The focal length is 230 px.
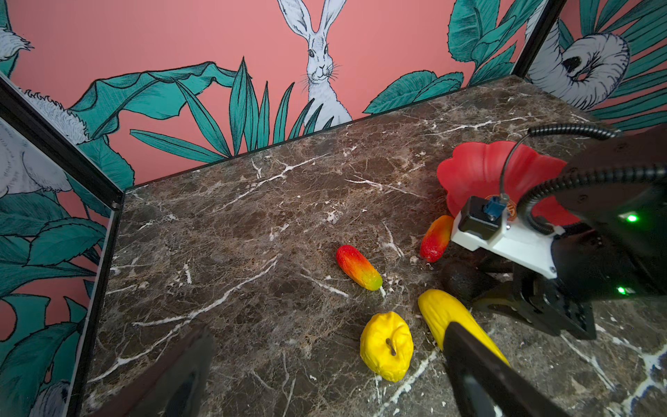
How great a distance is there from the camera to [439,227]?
1.233 feet

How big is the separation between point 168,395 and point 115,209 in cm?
61.4

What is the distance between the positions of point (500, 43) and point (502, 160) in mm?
436

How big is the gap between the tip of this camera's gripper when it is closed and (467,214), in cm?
20.4

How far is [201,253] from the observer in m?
0.420

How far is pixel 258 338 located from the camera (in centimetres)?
33.2

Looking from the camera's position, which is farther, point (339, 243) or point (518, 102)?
point (518, 102)

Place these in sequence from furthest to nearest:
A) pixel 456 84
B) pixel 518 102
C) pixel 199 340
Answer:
pixel 456 84, pixel 518 102, pixel 199 340

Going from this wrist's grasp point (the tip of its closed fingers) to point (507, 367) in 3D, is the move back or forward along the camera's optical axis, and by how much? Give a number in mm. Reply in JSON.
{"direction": "back", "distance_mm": 23}

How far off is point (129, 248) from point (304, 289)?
1.124 ft

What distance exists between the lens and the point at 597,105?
0.609 metres

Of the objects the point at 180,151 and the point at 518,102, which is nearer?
the point at 180,151

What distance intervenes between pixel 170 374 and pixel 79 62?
557 mm

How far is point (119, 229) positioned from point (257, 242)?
0.288 meters

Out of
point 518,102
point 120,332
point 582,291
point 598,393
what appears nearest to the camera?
point 582,291

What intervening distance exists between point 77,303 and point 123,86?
1.202 ft

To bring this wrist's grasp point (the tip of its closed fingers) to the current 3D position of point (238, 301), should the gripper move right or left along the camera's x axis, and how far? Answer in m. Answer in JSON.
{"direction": "left", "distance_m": 0.140}

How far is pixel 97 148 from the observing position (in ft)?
1.566

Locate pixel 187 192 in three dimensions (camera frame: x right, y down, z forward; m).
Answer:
(-0.306, -0.019, 0.511)

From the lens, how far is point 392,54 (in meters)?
0.577

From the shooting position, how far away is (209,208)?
0.481m

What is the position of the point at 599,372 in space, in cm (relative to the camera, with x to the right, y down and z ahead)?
(33.1, 19.5, 28.5)

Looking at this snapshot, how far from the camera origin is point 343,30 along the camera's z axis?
505 mm

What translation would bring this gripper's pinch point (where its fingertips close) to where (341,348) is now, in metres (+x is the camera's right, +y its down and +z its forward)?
(0.019, 0.136, 0.225)

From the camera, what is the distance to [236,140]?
22.79 inches

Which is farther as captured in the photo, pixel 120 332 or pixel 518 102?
pixel 518 102

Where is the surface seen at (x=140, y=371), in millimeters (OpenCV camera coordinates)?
(-253, 215, 316)
